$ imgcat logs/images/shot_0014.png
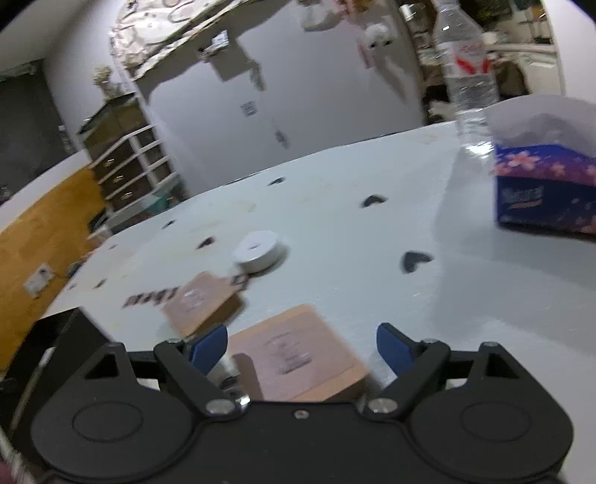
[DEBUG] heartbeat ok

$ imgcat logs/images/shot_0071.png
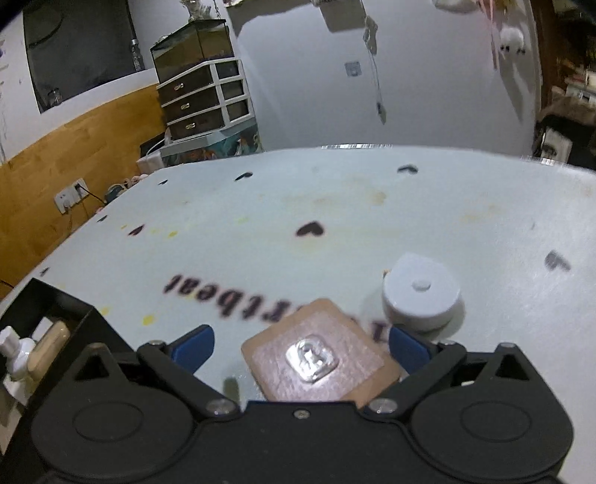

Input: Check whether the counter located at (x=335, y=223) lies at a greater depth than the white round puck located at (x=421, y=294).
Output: Yes
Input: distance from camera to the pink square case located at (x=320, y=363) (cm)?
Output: 13.5 centimeters
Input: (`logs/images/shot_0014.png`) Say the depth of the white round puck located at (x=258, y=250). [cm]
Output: 26.2 centimeters
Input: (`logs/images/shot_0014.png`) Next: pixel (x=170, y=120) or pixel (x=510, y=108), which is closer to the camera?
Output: Pixel (x=510, y=108)
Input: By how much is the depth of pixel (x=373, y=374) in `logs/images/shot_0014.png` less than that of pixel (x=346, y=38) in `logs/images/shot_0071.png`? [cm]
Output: 57.8 centimeters
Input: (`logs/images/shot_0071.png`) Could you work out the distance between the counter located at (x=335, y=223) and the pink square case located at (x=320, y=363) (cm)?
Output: 15.4 centimeters
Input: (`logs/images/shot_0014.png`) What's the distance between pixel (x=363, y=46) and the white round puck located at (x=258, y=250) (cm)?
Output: 92.2 centimeters
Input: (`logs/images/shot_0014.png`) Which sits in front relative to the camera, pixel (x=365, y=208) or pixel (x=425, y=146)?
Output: Pixel (x=365, y=208)
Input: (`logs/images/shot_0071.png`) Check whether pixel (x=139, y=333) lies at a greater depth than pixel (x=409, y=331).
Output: Yes
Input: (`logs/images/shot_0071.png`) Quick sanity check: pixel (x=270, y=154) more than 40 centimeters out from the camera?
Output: Yes
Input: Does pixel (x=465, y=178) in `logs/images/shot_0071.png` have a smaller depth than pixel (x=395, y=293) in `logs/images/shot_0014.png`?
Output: No
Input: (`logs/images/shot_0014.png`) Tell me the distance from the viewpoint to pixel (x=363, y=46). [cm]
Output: 75.3 centimeters
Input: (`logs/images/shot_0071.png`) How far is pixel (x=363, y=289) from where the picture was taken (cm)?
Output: 18.9 centimeters
